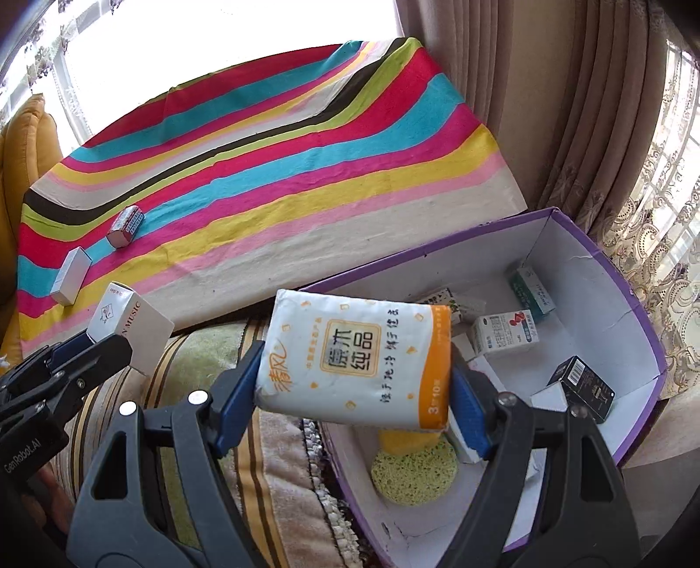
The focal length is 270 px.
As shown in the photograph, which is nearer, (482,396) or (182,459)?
(182,459)

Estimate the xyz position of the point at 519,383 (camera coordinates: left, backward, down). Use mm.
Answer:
(-180, -237, 122)

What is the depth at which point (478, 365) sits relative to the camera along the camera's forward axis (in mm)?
225

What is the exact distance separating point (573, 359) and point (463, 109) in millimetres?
336

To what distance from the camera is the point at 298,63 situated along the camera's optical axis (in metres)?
0.51

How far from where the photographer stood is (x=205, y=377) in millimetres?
144

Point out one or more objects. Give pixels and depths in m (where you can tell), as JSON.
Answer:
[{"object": "purple box", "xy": [613, 280]}, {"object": "tissue pack", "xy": [355, 358], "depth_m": 0.093}, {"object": "striped cloth", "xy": [271, 175], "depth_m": 0.323}]

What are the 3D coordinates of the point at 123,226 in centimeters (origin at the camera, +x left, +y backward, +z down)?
(30.9, -25.9, -6.1)

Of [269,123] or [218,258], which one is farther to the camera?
[269,123]

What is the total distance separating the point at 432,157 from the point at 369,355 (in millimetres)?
304

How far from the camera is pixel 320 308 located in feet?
0.34

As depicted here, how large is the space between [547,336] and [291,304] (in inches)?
12.36

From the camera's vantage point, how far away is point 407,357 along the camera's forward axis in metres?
0.09

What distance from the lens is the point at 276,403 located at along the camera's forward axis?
0.285ft

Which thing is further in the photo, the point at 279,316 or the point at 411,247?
the point at 411,247

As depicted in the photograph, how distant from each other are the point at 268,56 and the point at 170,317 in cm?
63.9

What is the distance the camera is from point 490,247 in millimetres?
254

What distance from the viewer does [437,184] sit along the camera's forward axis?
11.21 inches
